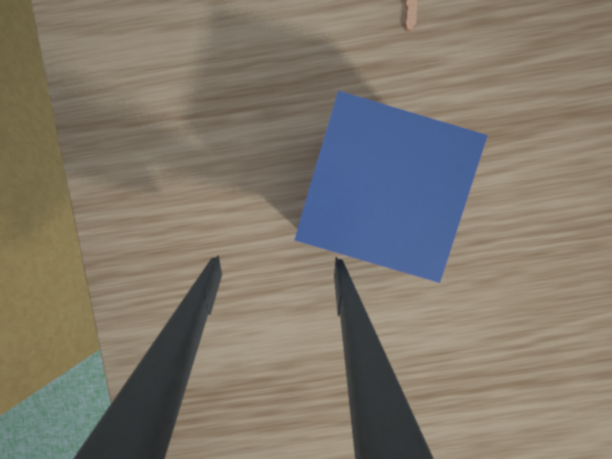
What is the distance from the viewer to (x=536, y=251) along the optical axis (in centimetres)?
17.1

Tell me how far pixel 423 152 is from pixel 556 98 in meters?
0.106

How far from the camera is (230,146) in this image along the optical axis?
0.169m

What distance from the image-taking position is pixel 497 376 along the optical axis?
17.5 centimetres

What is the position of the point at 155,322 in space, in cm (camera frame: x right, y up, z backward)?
(-7.9, -4.9, -17.5)

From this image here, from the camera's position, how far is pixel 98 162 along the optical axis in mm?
170

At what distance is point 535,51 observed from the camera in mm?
165

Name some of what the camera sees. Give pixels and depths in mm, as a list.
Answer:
- block [389, 186]: 116 mm

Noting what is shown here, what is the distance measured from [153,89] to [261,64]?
0.183 ft

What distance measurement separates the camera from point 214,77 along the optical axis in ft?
0.549

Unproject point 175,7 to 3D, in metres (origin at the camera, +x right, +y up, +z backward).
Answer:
(-0.065, 0.110, -0.166)

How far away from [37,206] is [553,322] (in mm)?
751

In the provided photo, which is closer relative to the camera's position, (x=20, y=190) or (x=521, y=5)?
(x=521, y=5)

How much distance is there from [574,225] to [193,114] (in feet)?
0.661

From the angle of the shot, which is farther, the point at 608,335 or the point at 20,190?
the point at 20,190

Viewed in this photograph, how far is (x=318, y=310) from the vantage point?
0.570ft

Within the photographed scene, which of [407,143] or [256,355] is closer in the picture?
[407,143]

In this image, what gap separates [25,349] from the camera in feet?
1.742
